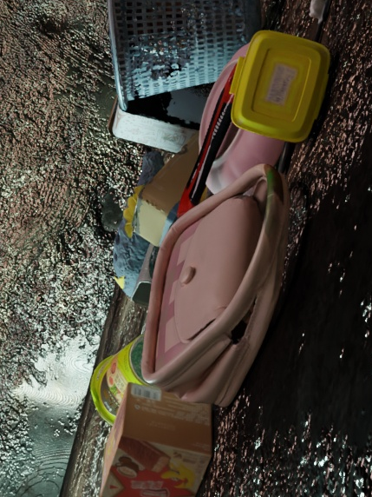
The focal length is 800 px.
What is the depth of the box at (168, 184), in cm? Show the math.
Edges: (196, 136), (139, 236)
Actual size ≈ 14.8 cm
Size in the image = √((196 - 139)² + (236 - 136)²) = 115 px
Depth = focal length × actual size / size in the image = 800 × 14.8 / 115 = 103.0 cm
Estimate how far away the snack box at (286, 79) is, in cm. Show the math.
Edges: (291, 35), (266, 137)
Actual size ≈ 9.6 cm
Size in the image = √((291 - 266)² + (137 - 35)²) = 105 px
Depth = focal length × actual size / size in the image = 800 × 9.6 / 105 = 73.1 cm
